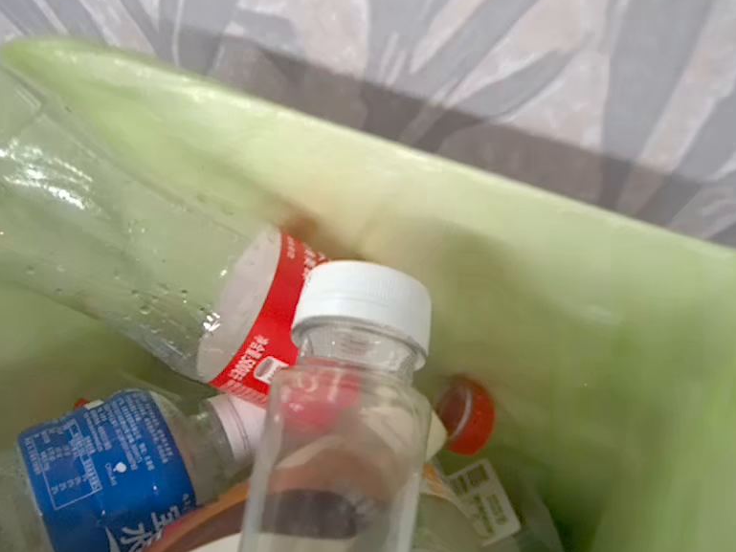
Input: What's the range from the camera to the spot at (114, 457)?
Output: Roughly 22.8 cm
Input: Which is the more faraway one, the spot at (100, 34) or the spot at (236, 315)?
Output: The spot at (100, 34)
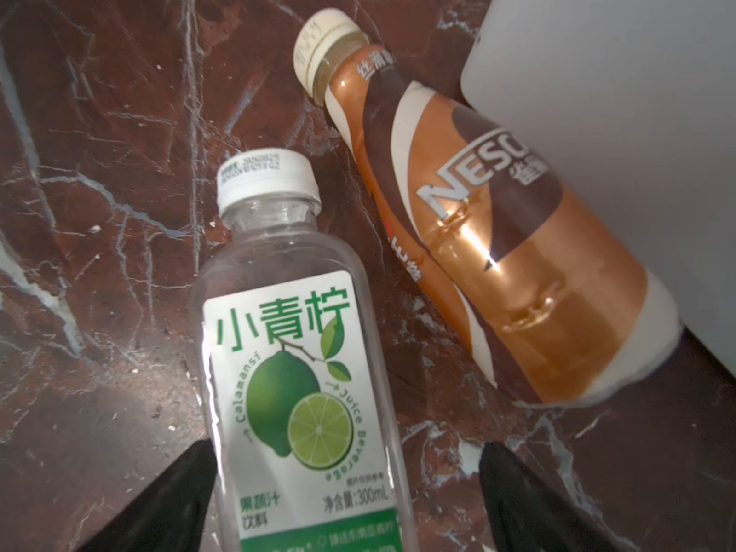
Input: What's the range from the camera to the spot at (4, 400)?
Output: Roughly 13.3 cm
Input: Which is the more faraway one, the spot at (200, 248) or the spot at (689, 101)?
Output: The spot at (200, 248)
